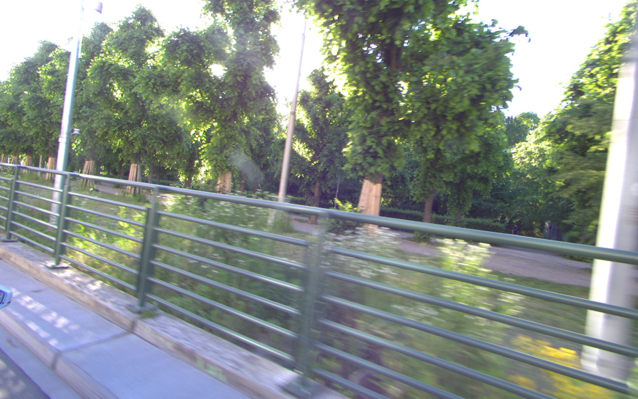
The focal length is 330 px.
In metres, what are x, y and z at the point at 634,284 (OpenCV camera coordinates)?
(2.00, 0.47, 2.08)

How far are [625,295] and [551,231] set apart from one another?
67.7 meters

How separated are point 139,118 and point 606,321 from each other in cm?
1889

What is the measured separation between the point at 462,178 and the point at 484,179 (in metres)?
1.54

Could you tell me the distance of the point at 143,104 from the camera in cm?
1569

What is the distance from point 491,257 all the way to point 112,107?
1918cm

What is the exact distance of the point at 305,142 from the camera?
18.3m

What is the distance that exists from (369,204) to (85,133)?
15.4m

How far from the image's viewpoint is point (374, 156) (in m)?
9.68

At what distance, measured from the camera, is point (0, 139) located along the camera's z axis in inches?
966

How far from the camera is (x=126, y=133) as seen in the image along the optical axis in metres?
16.6

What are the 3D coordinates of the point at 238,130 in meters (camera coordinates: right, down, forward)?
(-3.36, -3.08, 13.40)

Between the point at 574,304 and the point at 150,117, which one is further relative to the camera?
the point at 150,117

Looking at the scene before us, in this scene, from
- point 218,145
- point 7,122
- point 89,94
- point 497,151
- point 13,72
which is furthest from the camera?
point 7,122

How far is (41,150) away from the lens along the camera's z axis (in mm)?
24782

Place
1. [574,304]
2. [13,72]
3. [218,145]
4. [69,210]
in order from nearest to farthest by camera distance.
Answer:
[69,210] < [574,304] < [218,145] < [13,72]

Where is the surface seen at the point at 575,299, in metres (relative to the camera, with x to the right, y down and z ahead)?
(5.32, 1.82, 6.83)

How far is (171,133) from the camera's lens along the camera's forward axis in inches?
679

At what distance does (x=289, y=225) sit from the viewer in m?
12.1

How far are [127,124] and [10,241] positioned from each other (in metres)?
12.9

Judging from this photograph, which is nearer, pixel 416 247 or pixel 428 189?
pixel 416 247

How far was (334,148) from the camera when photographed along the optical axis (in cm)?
1780

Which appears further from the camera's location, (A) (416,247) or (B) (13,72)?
(B) (13,72)
